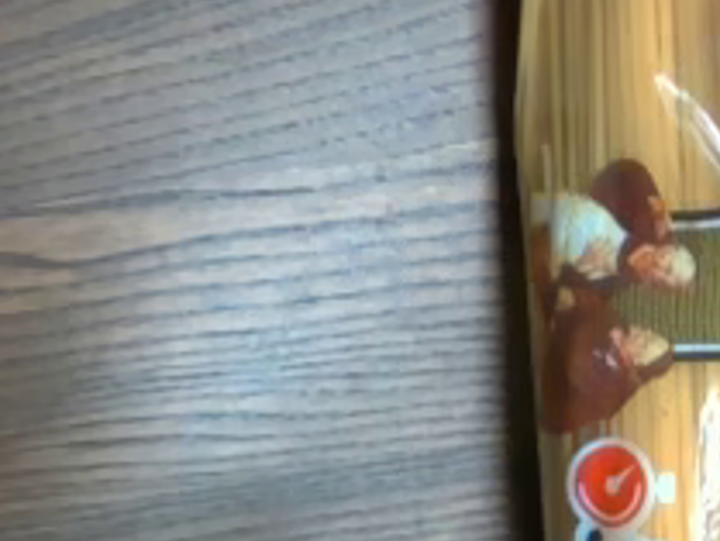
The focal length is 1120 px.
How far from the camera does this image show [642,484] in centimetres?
23.6

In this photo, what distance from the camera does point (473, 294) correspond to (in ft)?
0.92

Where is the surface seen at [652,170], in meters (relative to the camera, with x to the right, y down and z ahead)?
(0.058, -0.020, 0.244)

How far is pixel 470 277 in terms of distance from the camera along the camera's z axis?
280mm

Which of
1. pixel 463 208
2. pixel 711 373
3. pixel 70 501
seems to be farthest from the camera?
pixel 463 208

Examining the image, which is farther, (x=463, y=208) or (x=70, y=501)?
(x=463, y=208)

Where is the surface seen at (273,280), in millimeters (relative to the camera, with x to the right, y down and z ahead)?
(-21, 3, 270)

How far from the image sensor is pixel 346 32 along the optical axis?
278 mm

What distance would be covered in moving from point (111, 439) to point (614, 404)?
11.3cm

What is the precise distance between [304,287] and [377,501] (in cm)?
5.4

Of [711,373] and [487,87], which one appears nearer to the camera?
[711,373]

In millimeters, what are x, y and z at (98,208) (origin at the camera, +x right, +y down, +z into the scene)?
(-62, -15, 262)

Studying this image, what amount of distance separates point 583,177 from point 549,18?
3.8cm

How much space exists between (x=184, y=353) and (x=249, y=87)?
2.57 inches

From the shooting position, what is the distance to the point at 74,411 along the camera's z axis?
0.844ft

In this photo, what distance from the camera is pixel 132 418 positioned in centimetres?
26.0

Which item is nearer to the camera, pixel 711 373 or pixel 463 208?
pixel 711 373

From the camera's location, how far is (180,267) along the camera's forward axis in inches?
10.45

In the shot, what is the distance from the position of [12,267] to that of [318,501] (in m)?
0.09

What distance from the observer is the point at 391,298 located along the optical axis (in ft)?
0.90

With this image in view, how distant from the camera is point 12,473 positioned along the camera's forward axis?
0.25 metres

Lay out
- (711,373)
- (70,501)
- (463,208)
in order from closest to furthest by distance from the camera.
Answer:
(711,373) < (70,501) < (463,208)

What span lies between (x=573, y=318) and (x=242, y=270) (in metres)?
0.08
